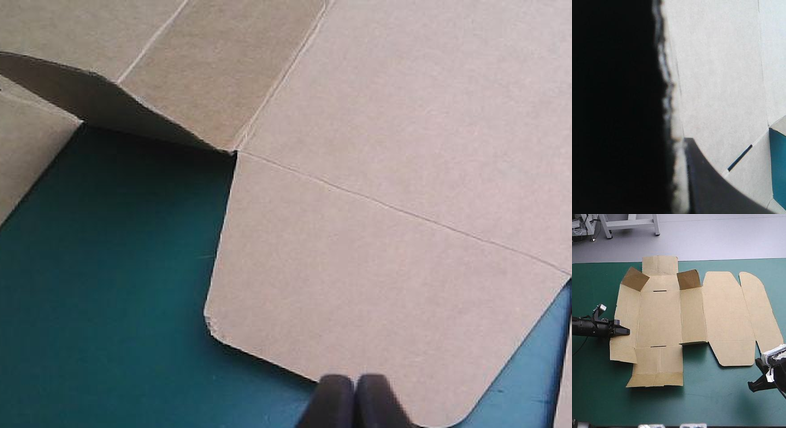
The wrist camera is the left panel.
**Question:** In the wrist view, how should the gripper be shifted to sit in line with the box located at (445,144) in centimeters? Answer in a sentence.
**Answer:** Jog 5.2 cm to the right and 1.8 cm up.

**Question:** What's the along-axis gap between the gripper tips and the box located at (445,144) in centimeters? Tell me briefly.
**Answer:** 22.4 cm along the approach axis.

